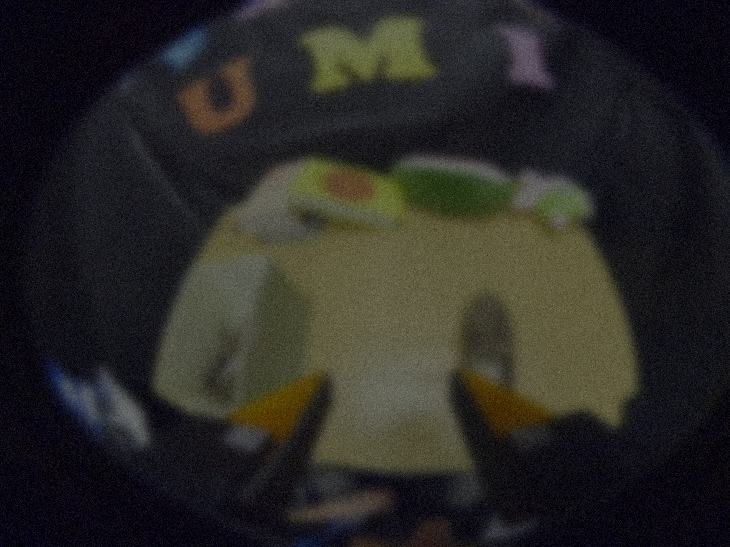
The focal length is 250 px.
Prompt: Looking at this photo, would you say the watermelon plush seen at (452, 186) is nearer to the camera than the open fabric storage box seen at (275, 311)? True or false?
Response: false

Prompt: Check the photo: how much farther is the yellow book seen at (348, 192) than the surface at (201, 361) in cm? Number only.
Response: 17.8

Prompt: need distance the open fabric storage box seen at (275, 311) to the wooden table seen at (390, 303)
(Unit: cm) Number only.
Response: 20.1

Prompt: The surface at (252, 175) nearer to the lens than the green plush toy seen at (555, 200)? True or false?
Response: false

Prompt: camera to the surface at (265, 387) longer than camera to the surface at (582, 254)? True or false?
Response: false

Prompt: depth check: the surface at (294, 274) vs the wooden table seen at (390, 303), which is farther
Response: surface at (294, 274)

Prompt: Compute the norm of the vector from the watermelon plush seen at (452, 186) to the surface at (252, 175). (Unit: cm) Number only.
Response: 70.2

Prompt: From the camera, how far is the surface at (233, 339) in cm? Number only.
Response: 40.9

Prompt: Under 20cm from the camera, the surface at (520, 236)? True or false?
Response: false

